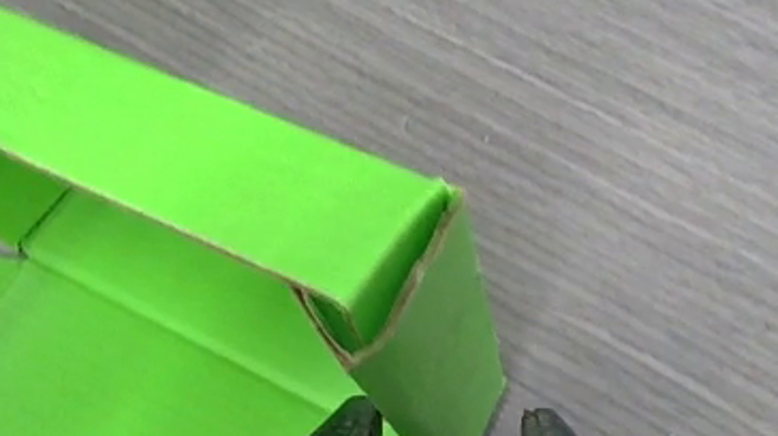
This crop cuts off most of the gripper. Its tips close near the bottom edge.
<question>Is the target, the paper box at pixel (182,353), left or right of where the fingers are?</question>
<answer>Left.</answer>
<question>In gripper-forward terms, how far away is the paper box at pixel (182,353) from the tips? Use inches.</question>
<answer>1.3 in.</answer>
